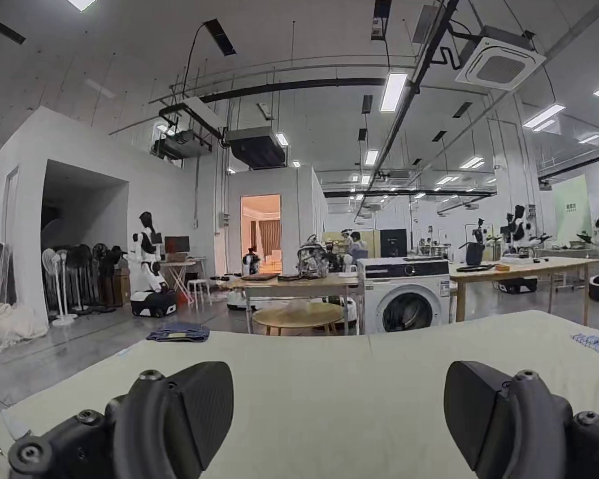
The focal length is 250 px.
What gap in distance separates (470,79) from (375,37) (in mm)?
2672

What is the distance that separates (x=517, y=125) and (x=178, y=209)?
9425 millimetres

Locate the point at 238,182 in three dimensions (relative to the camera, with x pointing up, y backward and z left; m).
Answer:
(1.591, -6.934, 1.726)

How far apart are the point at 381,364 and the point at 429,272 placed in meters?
0.950

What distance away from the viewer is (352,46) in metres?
4.536

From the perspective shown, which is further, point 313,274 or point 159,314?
point 159,314

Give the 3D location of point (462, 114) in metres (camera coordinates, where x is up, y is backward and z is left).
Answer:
(4.319, -6.717, -5.329)

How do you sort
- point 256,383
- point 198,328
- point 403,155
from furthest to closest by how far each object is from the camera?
point 403,155 → point 198,328 → point 256,383

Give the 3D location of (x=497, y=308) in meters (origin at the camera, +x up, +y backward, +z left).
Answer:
(-0.986, -2.771, -2.762)

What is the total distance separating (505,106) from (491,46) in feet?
16.102

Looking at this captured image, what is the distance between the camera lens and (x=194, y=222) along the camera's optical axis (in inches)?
248.25

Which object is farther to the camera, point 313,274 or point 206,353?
point 313,274

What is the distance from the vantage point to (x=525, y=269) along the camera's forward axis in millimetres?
1402

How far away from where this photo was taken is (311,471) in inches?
13.59

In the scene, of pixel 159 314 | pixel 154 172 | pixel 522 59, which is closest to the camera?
pixel 522 59

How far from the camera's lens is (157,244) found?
3643 millimetres

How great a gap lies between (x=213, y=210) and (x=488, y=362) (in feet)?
21.039

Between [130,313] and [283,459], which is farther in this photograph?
[130,313]

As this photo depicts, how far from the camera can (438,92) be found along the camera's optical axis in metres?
5.902

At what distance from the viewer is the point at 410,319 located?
5.157ft

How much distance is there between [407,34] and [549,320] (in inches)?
228.29

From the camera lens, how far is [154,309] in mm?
3288

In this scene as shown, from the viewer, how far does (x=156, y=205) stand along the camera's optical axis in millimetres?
5195
